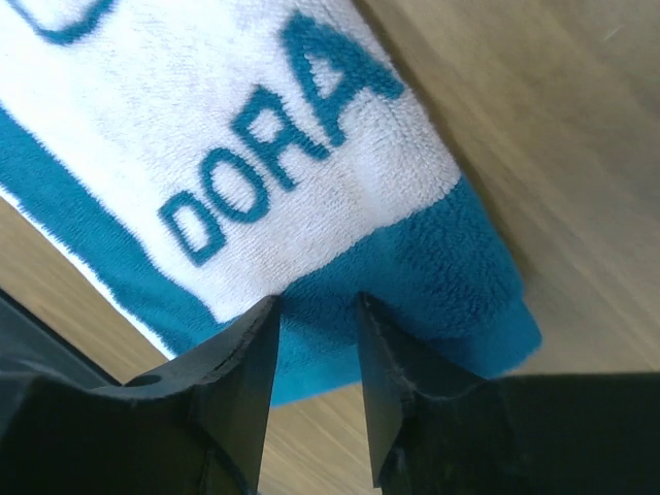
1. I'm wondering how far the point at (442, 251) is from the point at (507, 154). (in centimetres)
Roughly 3.5 cm.
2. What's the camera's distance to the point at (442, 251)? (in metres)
Roughly 0.126 m.
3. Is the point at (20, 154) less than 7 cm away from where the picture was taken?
Nope.
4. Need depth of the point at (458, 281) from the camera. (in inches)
Roughly 5.1 in.
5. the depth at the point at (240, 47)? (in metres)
Roughly 0.114 m.
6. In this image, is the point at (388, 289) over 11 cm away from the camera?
Yep.
